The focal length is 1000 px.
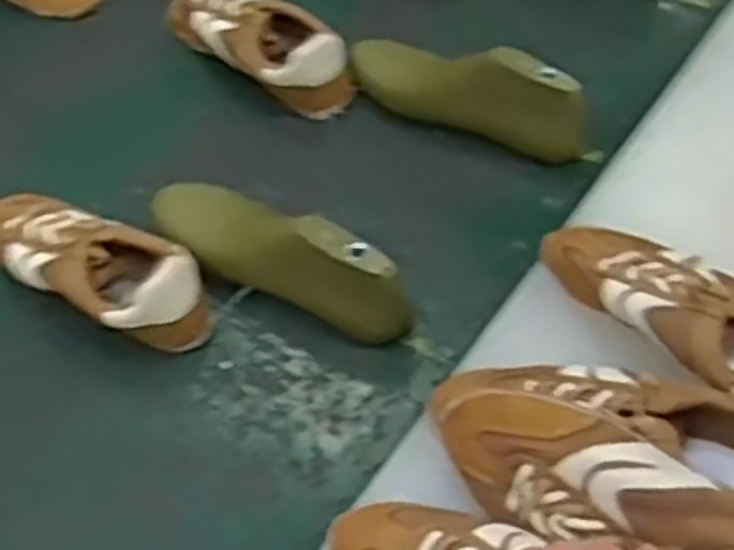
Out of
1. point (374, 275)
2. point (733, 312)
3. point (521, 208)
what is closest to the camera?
point (733, 312)

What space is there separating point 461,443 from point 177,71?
1.732ft

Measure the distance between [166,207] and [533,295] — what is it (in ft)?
0.994

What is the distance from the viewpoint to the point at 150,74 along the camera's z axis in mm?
974

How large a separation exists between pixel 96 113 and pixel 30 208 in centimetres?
16.2

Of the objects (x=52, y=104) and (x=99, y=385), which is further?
(x=52, y=104)

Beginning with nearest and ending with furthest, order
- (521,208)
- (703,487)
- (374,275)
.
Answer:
(703,487) → (374,275) → (521,208)

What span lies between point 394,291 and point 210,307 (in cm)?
15.3

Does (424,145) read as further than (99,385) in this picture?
Yes

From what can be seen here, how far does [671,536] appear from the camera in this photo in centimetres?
54.7

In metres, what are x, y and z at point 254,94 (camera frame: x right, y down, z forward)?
(-0.106, -0.171, 0.949)

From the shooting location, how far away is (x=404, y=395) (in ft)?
2.412

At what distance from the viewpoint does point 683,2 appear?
3.390ft

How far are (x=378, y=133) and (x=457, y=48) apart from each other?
0.188m

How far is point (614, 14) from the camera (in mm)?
1005

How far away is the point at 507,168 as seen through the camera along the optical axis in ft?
2.856

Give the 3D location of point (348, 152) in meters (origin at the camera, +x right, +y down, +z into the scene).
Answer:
(-0.017, -0.110, 0.903)

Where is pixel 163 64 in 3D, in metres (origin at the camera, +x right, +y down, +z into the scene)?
(-0.198, -0.205, 0.981)

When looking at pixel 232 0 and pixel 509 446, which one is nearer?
pixel 509 446

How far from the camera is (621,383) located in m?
0.625

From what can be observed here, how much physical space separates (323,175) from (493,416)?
14.23 inches

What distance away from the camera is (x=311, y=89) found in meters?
0.915

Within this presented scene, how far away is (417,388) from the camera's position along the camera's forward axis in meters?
0.740
